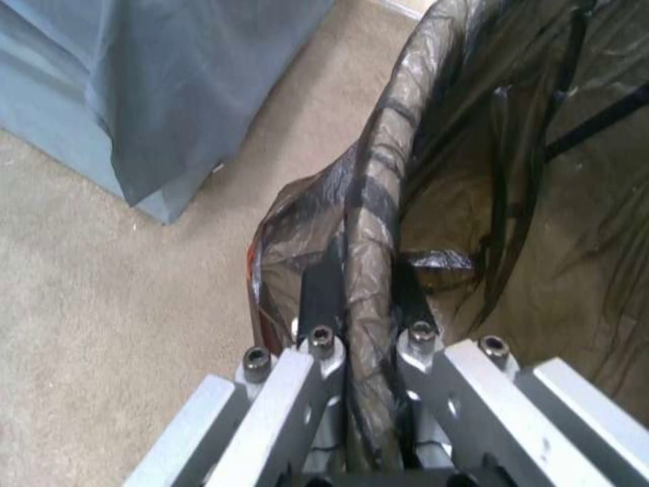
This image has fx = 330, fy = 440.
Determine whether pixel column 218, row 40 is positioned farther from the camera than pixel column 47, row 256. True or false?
False.

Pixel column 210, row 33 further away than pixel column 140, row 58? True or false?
True.

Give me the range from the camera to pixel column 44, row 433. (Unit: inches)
It's 13.8 in away.

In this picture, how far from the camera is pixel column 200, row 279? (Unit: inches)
Around 18.3 in.

